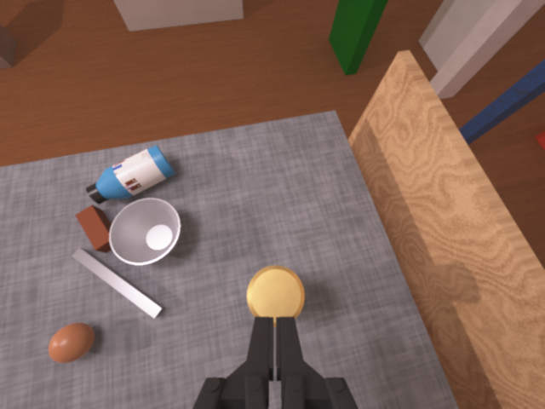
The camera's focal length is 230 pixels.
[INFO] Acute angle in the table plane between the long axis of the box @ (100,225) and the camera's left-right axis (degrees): 51
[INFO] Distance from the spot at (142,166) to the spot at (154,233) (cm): 10.2
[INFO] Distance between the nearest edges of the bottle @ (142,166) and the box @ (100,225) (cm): 0.7
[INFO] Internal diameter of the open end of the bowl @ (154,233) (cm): 8.8
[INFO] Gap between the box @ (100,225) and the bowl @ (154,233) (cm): 1.4
